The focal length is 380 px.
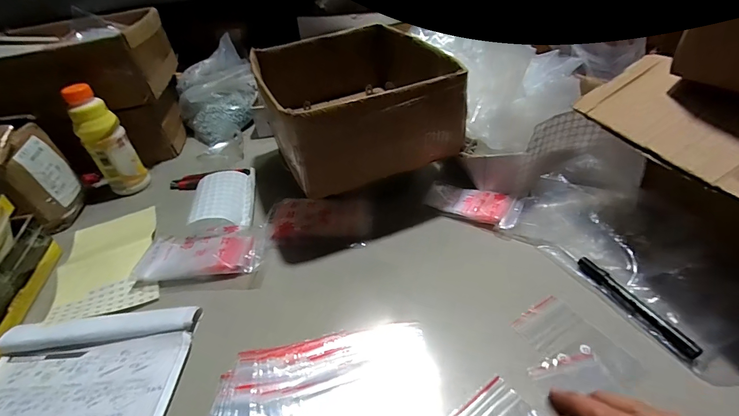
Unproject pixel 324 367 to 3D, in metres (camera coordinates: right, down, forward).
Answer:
(-0.046, 0.162, 0.381)

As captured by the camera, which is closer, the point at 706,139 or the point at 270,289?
the point at 706,139

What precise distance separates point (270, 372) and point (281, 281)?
13.3cm

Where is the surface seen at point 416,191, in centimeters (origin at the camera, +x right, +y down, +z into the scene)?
(7.4, -2.7, 59.8)

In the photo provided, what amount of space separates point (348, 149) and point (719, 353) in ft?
1.39

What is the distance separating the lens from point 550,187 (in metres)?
0.53

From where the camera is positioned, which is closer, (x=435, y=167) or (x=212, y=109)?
(x=435, y=167)

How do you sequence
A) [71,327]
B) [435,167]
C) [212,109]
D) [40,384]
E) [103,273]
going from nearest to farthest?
[40,384], [71,327], [103,273], [435,167], [212,109]

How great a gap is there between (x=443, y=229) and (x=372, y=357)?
216 mm

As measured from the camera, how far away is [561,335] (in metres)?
0.39

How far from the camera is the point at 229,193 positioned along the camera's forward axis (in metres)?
0.61

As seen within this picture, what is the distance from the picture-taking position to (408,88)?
1.477 ft

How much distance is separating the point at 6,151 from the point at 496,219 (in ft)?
2.30

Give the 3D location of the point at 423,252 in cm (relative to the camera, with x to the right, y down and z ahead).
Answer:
(7.2, 6.0, 50.3)

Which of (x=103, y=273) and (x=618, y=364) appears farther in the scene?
(x=103, y=273)

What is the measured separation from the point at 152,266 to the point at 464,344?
1.320ft

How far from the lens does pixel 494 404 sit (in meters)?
0.34

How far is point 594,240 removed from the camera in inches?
18.05

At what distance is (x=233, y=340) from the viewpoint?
0.44m

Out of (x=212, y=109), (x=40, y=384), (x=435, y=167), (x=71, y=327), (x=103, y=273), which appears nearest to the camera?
(x=40, y=384)

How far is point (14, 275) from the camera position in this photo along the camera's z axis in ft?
1.57

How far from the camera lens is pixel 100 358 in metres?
0.41

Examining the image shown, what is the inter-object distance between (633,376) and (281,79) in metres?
0.65
